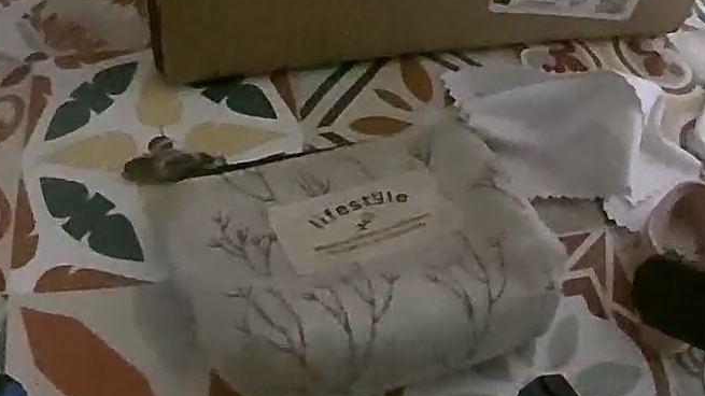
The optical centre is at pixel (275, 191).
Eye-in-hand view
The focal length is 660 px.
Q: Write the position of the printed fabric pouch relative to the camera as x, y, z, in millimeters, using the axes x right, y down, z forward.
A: (22, 16, 156)
